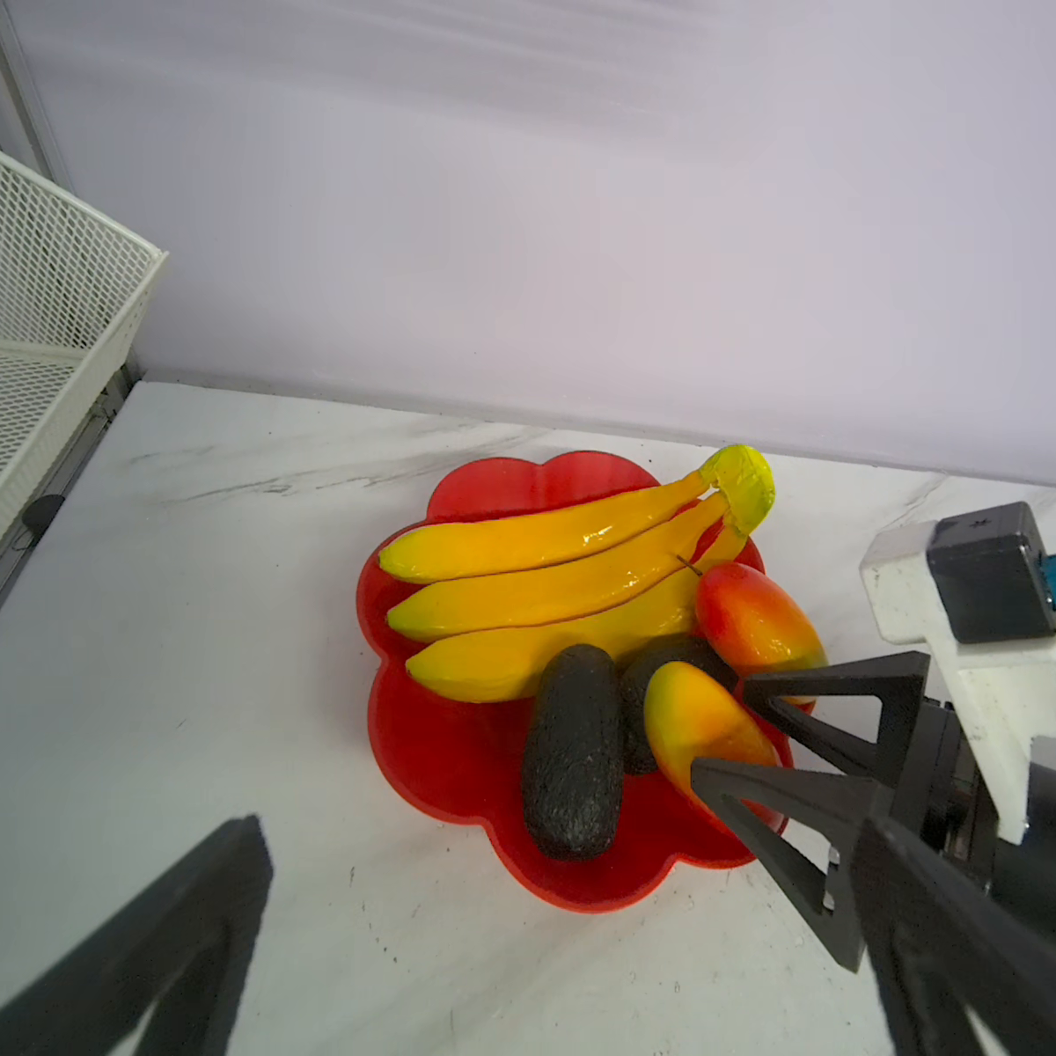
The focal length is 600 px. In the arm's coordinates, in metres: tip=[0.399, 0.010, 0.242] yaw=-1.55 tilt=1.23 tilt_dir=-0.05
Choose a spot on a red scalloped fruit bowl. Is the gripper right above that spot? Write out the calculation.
Red scalloped fruit bowl: pixel (448, 750)
Spot straight below the gripper: (464, 1031)
Offset right in the picture ≈ -0.021 m
Offset up in the picture ≈ 0.099 m
Picture right, in the arm's axes = (cos(yaw), sin(yaw)) = (cos(-1.55), sin(-1.55)) = (0.021, -1.000)
Picture up, in the arm's axes = (-sin(yaw), cos(yaw)) = (1.000, 0.021)
Move = offset right × picture right + offset up × picture up = -0.021 × (0.021, -1.000) + 0.099 × (1.000, 0.021) = (0.099, 0.023) m
Goal = tip + move = (0.399, 0.010) + (0.099, 0.023) = (0.498, 0.033) m
Length of the move = √(0.099² + 0.023²) = 0.102 m
Lined up (within 0.02 m)? 0.102 ≥ 0.02, so no
